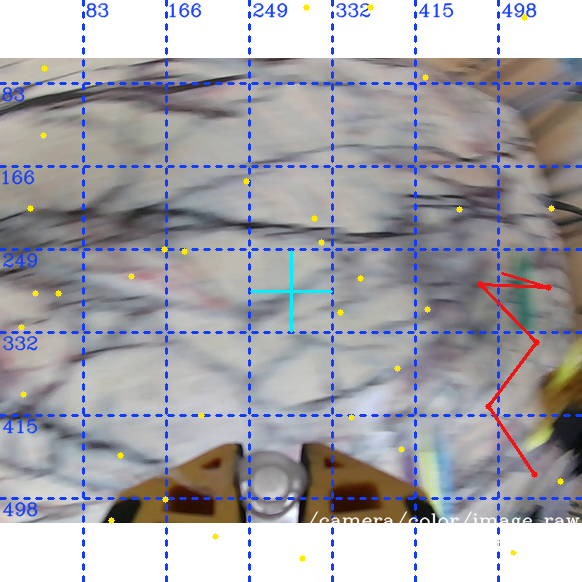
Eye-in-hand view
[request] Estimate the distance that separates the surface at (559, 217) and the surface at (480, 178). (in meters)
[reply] 0.325 m
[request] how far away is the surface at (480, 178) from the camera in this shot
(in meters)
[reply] 0.413 m
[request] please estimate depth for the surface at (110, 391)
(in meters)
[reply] 0.200 m
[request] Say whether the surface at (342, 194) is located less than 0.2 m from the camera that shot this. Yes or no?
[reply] No
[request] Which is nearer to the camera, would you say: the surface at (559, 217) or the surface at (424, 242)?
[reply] The surface at (424, 242)
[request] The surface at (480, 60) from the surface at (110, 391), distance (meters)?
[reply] 0.644 m
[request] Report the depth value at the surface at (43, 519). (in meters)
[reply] 0.160 m
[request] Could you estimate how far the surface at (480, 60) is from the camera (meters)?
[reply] 0.437 m
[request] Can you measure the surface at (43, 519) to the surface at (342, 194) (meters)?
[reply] 0.340 m
